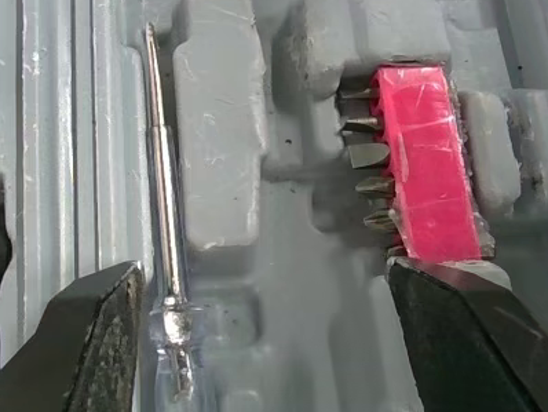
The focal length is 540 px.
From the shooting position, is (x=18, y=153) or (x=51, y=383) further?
(x=18, y=153)

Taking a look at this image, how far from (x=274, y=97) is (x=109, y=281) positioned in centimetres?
5.9

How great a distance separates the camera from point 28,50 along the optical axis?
11.2 centimetres

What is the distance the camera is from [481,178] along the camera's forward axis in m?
0.125

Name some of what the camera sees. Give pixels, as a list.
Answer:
- clear-handled tester screwdriver [167,266]

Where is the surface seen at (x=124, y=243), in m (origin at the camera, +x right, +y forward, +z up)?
(-0.030, 0.107, -0.008)

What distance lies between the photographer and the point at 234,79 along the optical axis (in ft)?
0.399

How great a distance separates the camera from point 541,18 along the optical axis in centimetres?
14.0

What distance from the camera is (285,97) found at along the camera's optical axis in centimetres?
12.8

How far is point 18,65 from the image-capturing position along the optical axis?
112 millimetres

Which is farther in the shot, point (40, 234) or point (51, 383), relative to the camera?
point (40, 234)

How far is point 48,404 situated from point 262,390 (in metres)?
0.058

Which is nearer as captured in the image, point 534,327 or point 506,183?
point 534,327

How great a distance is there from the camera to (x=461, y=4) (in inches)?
5.62

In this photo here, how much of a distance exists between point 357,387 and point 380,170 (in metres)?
0.048

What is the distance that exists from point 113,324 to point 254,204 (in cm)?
3.9

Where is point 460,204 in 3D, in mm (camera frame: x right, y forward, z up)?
(40, 120, 0)

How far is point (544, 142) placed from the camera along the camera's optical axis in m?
0.132
